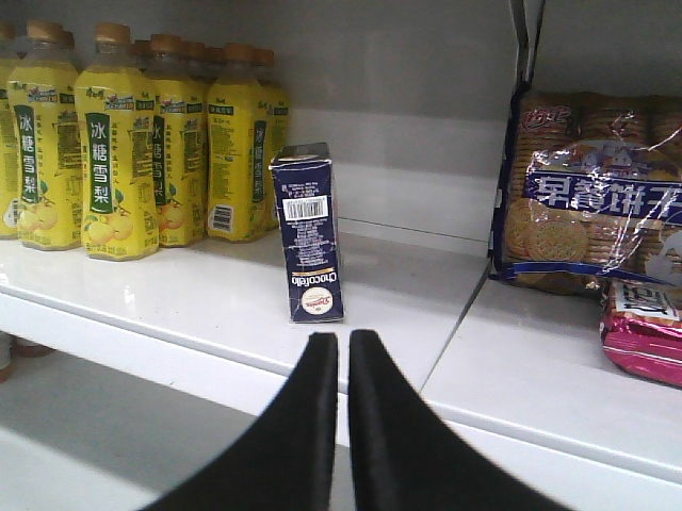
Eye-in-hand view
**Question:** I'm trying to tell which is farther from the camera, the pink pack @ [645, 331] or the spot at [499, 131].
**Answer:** spot at [499, 131]

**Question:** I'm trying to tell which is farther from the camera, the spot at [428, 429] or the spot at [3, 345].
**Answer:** spot at [3, 345]

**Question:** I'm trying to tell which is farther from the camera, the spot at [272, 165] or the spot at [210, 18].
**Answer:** spot at [210, 18]

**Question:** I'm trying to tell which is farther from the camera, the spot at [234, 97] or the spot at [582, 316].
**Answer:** spot at [234, 97]

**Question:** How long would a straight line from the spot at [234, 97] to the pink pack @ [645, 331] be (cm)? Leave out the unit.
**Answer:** 43

